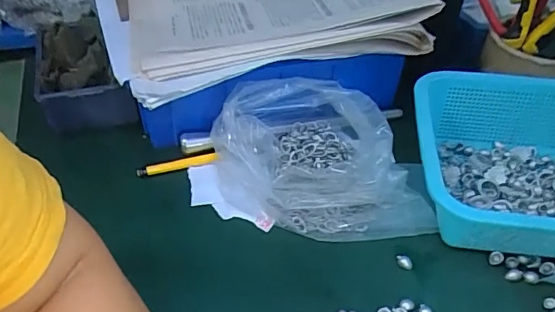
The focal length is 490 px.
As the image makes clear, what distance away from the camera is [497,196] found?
45.2 cm

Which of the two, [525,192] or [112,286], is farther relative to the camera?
[525,192]

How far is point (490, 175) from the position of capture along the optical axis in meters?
0.47

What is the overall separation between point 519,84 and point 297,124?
0.710ft

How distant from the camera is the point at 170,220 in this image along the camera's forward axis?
451 mm

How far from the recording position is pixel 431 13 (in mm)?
461

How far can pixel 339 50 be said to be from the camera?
0.47 meters

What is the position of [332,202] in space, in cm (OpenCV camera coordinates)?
(4.9, 4.2, 43.4)

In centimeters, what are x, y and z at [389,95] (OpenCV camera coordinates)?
(11.8, -6.2, 52.6)

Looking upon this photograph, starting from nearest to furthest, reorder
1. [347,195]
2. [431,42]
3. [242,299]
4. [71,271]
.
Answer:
[71,271] < [242,299] < [347,195] < [431,42]

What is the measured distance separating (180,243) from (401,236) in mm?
194

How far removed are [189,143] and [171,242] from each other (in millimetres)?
113

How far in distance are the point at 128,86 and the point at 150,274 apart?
0.17m

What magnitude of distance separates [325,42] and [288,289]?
0.738ft

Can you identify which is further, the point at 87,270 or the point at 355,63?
the point at 355,63

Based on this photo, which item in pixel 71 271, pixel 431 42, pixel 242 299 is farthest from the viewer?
pixel 431 42

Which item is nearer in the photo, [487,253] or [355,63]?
[487,253]

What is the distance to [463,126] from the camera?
49.4cm

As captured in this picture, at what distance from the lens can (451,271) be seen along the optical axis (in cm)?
40.4

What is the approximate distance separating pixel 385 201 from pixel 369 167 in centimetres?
4.3

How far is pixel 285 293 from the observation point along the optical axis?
38.7cm

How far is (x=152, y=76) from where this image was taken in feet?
1.44

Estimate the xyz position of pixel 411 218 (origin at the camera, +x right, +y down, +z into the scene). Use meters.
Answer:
(0.120, 0.057, 0.441)
